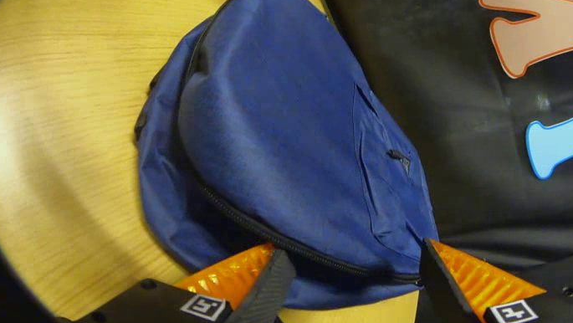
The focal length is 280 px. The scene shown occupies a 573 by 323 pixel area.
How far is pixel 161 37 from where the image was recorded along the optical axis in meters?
0.18

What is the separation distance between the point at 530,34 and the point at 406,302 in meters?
0.67

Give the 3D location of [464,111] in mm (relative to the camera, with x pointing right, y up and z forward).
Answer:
(396, 123, 499)

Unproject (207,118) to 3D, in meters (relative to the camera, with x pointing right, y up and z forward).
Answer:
(-0.041, 0.023, 0.134)

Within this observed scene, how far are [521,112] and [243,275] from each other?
2.124ft

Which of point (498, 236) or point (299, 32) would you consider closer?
point (299, 32)

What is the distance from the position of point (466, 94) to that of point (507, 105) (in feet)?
0.34

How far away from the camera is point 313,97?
0.681 feet

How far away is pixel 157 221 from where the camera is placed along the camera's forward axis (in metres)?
0.15

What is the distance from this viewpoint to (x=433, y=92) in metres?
0.52

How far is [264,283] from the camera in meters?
0.10

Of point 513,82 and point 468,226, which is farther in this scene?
point 468,226

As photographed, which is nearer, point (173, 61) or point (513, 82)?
point (173, 61)

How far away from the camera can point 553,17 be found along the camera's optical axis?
0.891ft

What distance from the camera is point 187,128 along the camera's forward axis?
0.451 feet

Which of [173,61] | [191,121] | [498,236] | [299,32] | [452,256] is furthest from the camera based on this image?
[498,236]

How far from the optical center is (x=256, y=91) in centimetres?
15.6

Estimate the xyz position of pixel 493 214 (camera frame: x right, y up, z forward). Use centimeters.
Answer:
(54.8, -19.0, 56.9)

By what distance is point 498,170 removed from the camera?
20.17 inches

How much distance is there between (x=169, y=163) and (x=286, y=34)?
5.35 inches

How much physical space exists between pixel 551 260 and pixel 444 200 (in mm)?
480

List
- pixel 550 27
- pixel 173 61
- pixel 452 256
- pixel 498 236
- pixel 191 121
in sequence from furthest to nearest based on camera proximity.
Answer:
pixel 498 236 → pixel 550 27 → pixel 173 61 → pixel 191 121 → pixel 452 256

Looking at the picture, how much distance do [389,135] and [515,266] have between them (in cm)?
72.7
